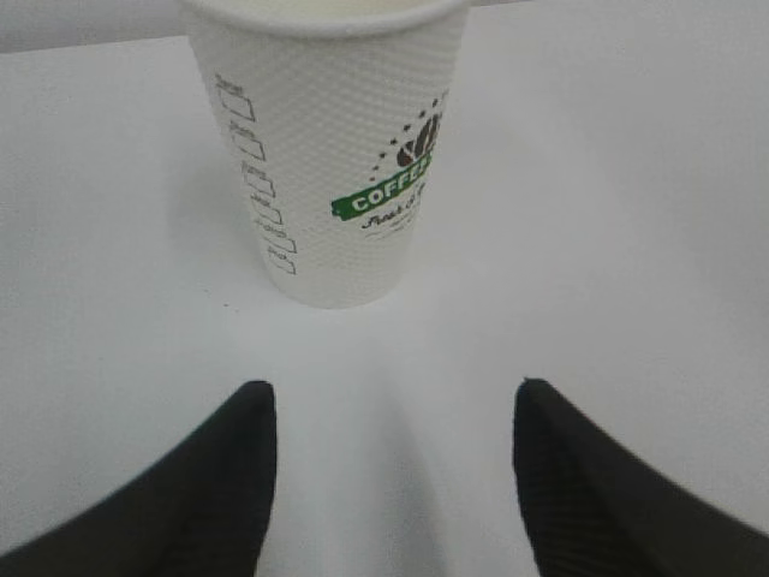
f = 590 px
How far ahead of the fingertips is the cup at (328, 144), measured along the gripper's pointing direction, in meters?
0.054 m
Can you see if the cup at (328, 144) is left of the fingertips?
Yes
